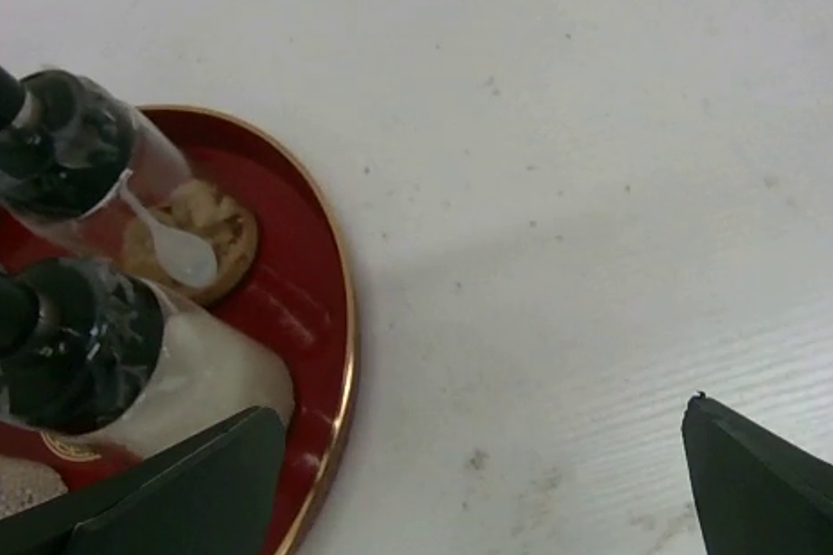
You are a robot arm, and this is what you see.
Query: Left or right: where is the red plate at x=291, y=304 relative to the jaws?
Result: left
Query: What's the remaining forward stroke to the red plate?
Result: Around 0.14 m to go.
